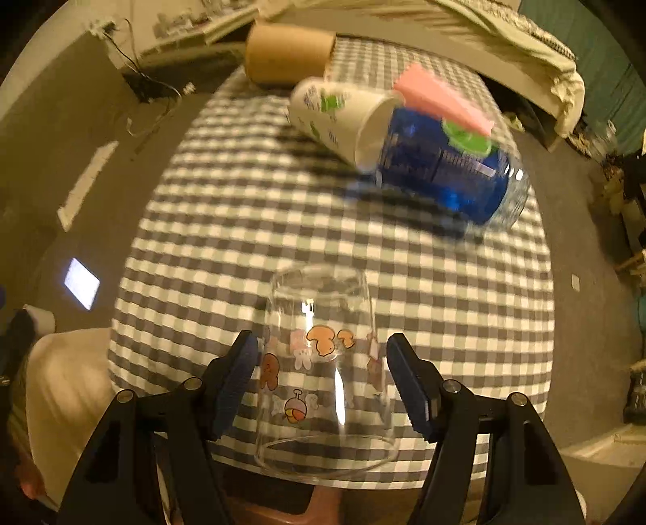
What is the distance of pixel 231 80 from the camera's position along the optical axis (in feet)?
0.81

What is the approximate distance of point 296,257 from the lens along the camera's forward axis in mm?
172

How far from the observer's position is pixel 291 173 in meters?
0.20

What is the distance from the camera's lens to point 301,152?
0.663 ft

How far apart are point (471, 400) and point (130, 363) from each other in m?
0.22

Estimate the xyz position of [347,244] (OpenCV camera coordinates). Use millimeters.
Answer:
(17, -19, 176)

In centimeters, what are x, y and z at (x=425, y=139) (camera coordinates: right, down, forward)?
(6.4, -8.2, 13.0)

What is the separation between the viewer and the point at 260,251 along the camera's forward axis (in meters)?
0.17

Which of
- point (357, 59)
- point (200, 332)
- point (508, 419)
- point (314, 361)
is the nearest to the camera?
point (508, 419)

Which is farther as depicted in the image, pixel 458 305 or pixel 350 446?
pixel 458 305

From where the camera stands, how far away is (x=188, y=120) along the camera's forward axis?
1.677 feet

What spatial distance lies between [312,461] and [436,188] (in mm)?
198

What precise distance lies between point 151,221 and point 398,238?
21.2 centimetres

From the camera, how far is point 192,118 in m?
0.51

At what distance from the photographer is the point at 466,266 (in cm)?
17.0

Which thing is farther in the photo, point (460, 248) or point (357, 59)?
point (357, 59)

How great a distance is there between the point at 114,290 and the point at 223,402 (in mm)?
508

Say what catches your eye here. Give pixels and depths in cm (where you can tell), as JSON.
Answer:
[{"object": "glass cup", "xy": [323, 363]}, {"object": "brown paper cup", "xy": [286, 53]}, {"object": "pink block", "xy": [436, 101], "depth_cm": 16.1}, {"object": "blue bottle", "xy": [447, 169], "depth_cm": 13.3}, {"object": "white paper cup", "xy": [343, 117], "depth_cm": 14.7}]
